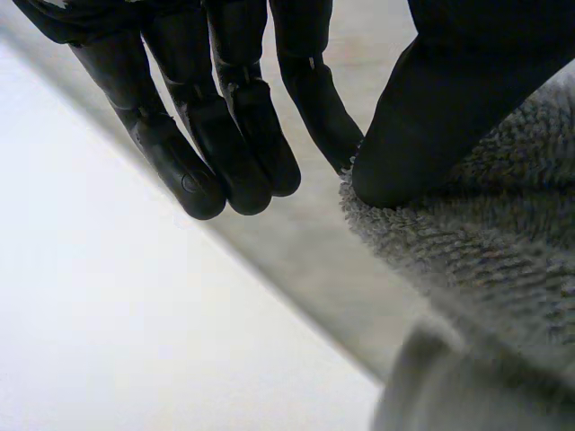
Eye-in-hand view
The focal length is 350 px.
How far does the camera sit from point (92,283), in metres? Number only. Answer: 0.500
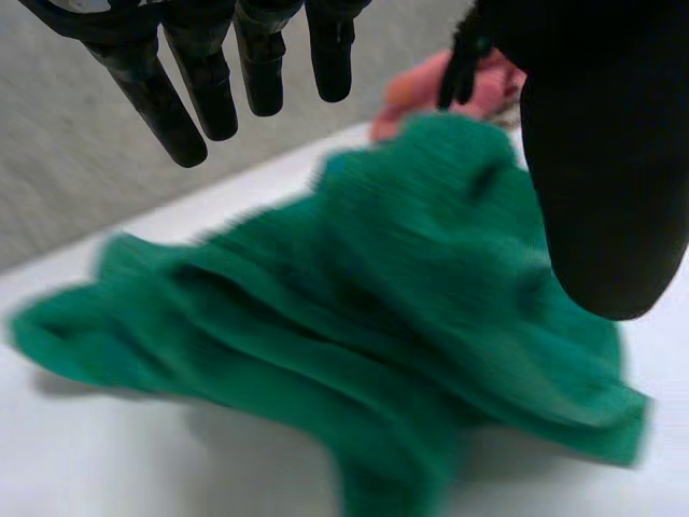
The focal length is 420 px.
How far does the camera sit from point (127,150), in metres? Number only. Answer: 0.605
